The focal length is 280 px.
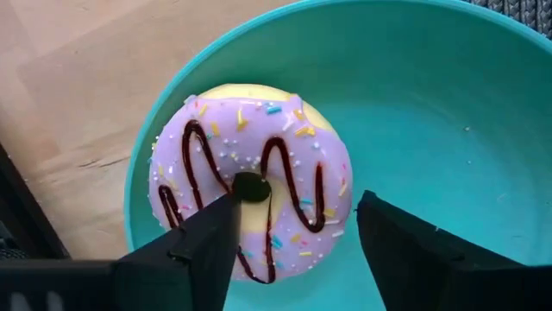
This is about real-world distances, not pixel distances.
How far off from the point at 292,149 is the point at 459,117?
74 millimetres

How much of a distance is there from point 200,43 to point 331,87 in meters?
0.06

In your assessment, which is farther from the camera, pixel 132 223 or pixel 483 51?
pixel 132 223

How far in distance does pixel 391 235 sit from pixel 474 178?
0.07 metres

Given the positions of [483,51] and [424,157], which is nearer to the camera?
[483,51]

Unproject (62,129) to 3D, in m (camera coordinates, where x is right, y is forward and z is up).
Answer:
(-0.113, 0.145, 0.015)

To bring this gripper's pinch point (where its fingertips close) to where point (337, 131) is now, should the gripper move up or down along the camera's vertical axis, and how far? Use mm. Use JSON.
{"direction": "up", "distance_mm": 31}

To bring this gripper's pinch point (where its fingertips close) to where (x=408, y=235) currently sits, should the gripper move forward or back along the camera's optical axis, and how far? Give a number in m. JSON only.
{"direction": "back", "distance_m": 0.037}

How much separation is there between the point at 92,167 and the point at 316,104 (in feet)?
0.41

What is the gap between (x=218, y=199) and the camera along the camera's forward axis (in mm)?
95

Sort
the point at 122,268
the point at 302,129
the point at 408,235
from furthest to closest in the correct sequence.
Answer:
the point at 302,129 > the point at 408,235 > the point at 122,268

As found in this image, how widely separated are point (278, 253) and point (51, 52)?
0.14 metres

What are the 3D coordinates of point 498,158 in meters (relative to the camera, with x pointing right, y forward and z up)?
(0.097, 0.122, 0.000)

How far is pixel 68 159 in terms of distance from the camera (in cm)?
15.0

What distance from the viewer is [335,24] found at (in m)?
0.10

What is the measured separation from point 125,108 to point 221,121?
7.2 centimetres

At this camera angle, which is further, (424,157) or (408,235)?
(424,157)

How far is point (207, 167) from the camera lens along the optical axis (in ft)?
0.33

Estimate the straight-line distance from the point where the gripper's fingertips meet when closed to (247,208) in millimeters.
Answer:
22

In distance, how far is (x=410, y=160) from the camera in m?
0.12

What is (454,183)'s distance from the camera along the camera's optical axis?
0.12 m

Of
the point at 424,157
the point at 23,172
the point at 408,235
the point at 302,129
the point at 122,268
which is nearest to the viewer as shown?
the point at 122,268

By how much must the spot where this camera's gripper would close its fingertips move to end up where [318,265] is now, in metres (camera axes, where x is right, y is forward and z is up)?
(0.011, 0.035, -0.036)

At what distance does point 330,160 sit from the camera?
0.322 feet

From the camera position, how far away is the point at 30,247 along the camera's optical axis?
15.1 cm

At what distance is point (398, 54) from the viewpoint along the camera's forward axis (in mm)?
105

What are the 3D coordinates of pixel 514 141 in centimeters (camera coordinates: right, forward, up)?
(9.9, 11.5, 0.7)
